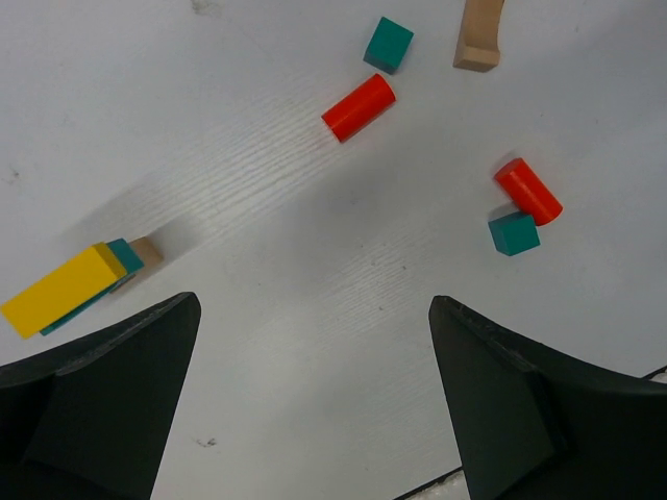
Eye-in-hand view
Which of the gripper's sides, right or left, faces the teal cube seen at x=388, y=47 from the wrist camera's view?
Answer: Right
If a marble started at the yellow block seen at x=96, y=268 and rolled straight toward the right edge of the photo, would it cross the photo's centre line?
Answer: Yes
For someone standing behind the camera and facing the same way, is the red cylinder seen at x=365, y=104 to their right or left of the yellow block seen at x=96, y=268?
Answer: Right
